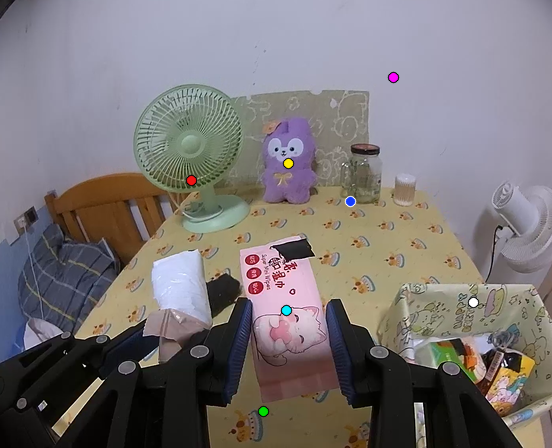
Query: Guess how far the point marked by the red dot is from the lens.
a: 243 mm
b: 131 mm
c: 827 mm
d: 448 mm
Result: d
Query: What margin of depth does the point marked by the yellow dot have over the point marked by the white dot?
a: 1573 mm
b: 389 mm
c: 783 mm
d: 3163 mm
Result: b
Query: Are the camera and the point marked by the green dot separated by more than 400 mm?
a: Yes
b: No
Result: b
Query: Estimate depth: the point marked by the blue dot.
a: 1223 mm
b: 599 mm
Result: b
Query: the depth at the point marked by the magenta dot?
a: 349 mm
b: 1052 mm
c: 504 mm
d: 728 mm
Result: c
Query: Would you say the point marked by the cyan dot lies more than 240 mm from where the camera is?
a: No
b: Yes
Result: a
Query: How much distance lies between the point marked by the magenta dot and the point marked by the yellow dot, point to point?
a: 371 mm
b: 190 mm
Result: a
